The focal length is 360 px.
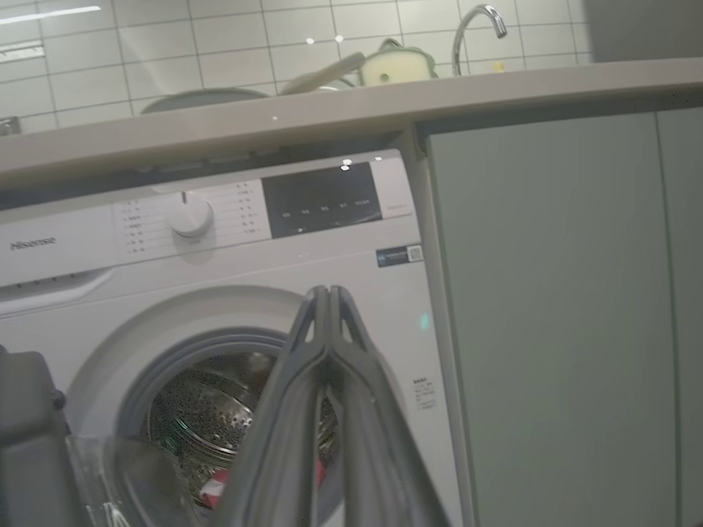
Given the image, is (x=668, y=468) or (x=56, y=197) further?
(x=668, y=468)

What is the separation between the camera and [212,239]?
0.465 m

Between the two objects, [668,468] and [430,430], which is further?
[668,468]

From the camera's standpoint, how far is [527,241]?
0.571 metres

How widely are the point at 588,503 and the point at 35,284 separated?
0.934m

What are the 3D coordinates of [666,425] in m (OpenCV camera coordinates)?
(0.588, 0.302, 0.649)

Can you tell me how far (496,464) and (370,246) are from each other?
0.416 m

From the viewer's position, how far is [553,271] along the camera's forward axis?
583mm

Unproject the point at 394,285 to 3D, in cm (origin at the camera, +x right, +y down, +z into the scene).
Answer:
(6.1, 3.1, 51.4)

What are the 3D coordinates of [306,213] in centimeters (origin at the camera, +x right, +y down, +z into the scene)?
(-6.1, -6.8, 49.3)

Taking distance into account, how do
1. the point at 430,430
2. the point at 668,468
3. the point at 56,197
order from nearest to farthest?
1. the point at 56,197
2. the point at 430,430
3. the point at 668,468

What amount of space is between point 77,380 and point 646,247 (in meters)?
0.906

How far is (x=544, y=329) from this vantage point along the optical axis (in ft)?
1.908

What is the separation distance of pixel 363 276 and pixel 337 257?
45mm

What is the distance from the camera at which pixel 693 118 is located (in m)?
0.638

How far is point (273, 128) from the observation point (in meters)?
0.464

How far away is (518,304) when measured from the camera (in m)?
0.570

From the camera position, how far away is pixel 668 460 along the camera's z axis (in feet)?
2.146

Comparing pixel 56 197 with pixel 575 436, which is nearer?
pixel 56 197

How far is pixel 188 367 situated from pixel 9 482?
1.184 feet

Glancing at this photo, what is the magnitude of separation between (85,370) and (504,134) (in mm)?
683

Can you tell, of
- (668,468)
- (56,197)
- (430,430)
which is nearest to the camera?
(56,197)

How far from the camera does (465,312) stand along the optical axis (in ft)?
1.809
